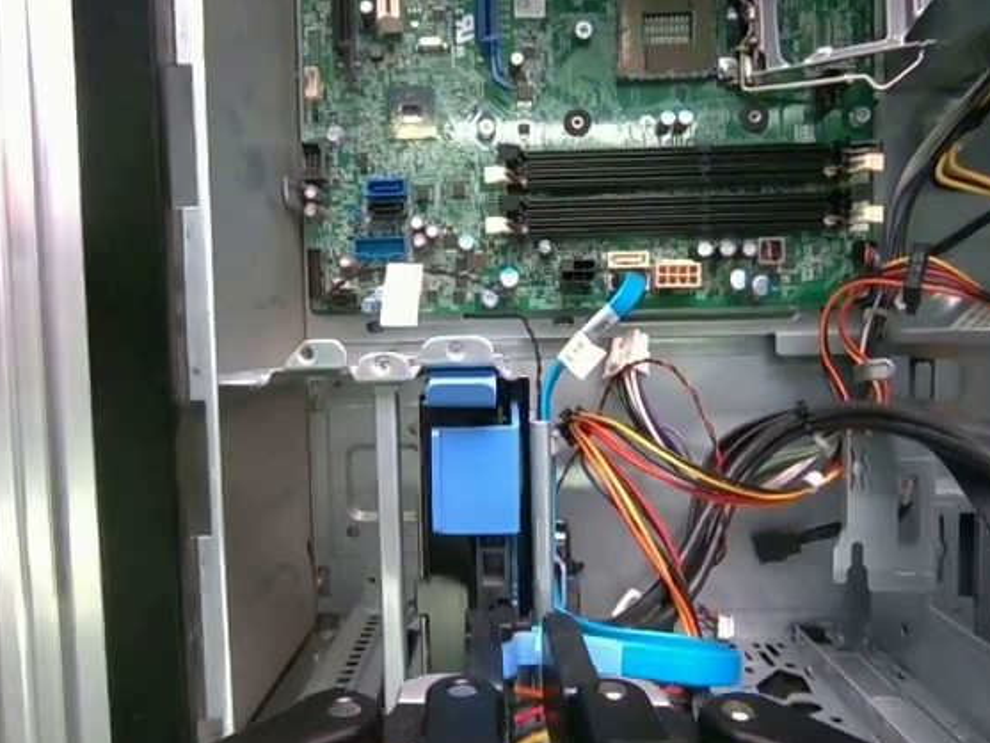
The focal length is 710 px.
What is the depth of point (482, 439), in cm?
17.0
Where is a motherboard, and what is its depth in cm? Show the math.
Location: (532, 121)
Edge pixels: (303, 127), (873, 127)
Apparent size = 873 - 303 = 570 px
Physical size ≈ 24.6 cm
Distance from the camera = focal length * physical size / apparent size = 710 * 24.6 / 570 = 30.6 cm
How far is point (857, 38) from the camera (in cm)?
29.3
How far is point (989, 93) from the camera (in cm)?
27.8
